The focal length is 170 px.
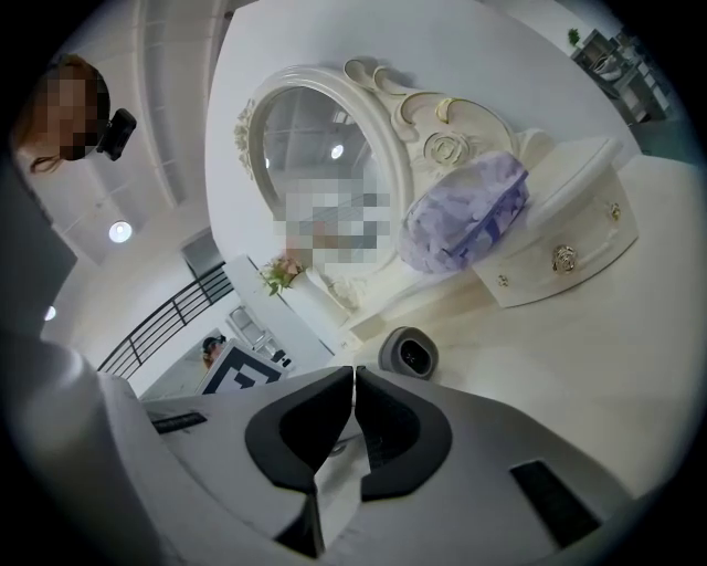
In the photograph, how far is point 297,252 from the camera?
541 mm

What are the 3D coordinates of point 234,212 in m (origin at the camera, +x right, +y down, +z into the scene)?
(-0.823, -0.483, 0.965)

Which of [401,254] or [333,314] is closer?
[401,254]

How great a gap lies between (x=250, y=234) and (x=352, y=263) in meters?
0.900

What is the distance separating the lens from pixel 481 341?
157 millimetres

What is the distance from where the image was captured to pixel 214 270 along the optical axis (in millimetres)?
3240

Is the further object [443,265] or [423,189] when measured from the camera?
[423,189]

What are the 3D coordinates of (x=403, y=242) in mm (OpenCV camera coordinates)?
(58, -47, 188)

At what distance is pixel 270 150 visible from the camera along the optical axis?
0.462 m

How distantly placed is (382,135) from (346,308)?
0.508 m

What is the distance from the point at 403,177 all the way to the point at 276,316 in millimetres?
1343

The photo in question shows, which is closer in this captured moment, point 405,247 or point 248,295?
point 405,247

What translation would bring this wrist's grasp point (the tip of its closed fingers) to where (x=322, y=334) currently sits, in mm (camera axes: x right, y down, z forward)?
(-235, 345, 1128)

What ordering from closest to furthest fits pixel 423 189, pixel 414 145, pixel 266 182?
pixel 414 145
pixel 423 189
pixel 266 182

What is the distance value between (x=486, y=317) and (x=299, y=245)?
0.545 meters

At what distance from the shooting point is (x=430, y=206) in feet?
0.331

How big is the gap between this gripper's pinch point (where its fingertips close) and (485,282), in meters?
0.165

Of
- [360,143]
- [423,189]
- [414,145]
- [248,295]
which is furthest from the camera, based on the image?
[248,295]

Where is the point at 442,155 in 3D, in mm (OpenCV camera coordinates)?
(116, -167, 173)

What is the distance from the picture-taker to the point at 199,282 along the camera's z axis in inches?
118.72

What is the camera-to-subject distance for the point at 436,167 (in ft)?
0.625

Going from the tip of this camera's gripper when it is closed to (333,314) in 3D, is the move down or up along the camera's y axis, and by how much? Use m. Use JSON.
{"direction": "down", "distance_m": 0.054}

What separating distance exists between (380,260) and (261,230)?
2.377 ft

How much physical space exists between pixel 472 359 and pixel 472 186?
0.545ft

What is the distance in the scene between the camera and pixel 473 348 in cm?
15.8

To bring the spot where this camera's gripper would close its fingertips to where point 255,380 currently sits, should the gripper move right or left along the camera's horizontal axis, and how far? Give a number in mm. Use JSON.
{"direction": "left", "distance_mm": 74}

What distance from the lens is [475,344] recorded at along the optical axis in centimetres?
16.1
